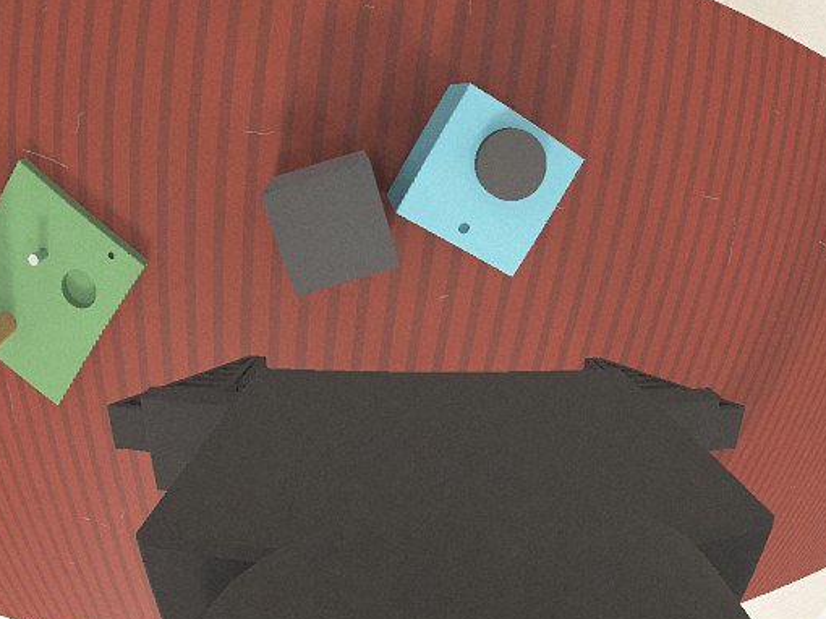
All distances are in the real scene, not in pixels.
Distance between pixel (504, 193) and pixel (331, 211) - 89 mm
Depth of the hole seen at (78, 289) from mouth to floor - 8 mm
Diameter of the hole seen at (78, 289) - 27 mm
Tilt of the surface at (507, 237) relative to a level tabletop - 0°
